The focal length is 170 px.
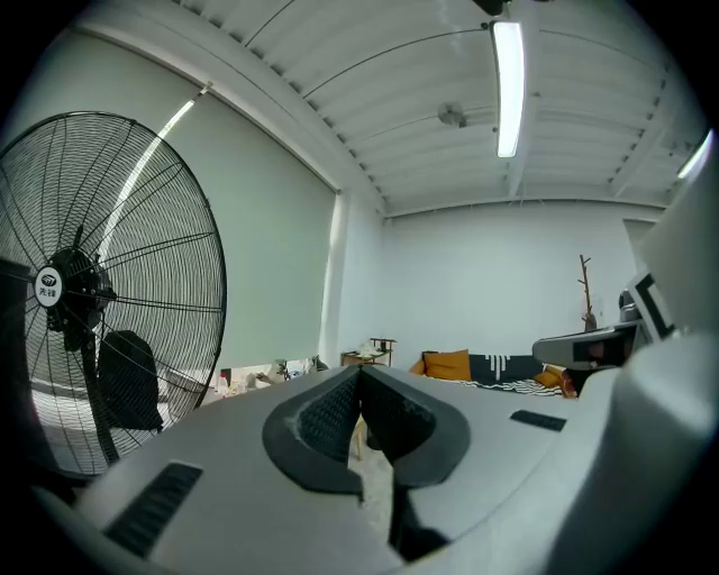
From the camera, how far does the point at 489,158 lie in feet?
4.69

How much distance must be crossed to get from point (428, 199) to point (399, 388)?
294.7 cm

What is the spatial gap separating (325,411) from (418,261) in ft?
8.45

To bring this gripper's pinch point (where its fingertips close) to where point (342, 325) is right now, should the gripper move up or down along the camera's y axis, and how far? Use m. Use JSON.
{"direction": "down", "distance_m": 0.353}

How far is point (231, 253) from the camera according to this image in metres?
0.98

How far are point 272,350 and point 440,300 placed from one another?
6.787ft

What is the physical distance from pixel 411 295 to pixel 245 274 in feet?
6.74

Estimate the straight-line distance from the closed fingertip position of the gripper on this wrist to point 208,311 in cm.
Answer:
117.2

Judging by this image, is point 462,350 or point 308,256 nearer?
point 308,256

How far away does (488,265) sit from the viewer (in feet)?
6.43

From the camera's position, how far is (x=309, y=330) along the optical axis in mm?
1557

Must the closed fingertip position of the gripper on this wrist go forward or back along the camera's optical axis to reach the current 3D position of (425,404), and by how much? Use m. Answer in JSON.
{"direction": "back", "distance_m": 0.050}

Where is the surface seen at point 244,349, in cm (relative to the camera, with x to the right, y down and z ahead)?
(-78.3, 45.5, 101.1)

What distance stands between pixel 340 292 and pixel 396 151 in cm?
174.5

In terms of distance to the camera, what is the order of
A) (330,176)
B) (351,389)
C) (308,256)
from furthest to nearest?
1. (330,176)
2. (308,256)
3. (351,389)

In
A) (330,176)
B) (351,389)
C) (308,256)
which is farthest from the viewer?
(330,176)

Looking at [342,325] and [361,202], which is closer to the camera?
[342,325]

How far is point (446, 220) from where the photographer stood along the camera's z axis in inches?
92.83

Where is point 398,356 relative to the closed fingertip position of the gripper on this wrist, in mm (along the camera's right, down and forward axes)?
(565, 969, 2154)

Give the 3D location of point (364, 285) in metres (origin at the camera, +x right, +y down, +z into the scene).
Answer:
(0.086, 0.018, 2.099)

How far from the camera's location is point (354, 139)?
1559 millimetres

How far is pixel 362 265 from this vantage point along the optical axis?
2076 millimetres

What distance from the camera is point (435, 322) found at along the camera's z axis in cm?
215.0

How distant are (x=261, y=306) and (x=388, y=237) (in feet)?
7.29

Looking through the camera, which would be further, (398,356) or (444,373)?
(398,356)

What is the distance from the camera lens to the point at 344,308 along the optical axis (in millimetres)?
1707

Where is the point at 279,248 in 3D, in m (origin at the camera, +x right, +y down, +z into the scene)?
(-0.639, -0.291, 1.305)
